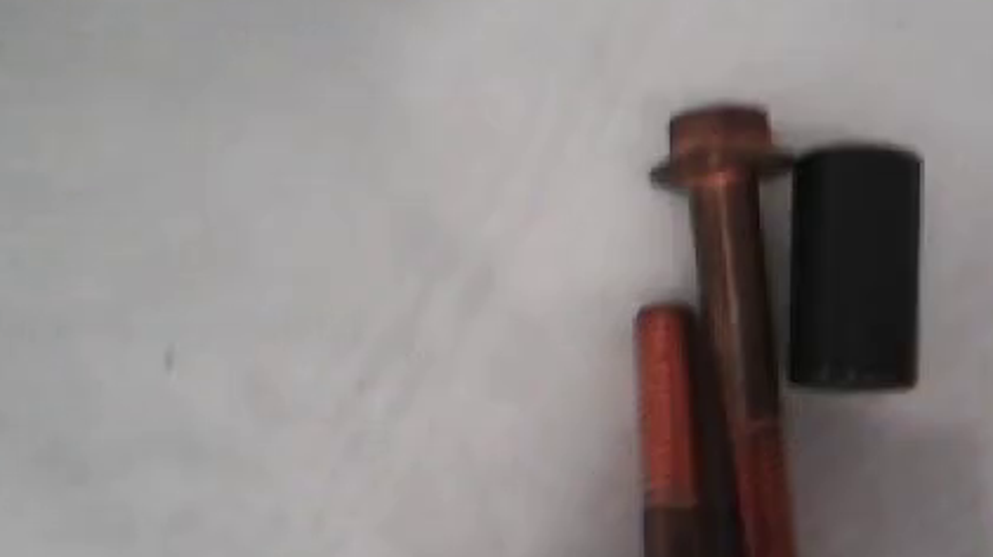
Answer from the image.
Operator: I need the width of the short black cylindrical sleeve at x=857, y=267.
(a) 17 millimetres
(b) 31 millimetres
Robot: (a)
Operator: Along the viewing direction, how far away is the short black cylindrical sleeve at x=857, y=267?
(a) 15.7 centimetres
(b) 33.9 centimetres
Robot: (a)
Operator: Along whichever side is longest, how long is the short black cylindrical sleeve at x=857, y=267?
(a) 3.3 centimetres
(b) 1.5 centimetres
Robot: (a)
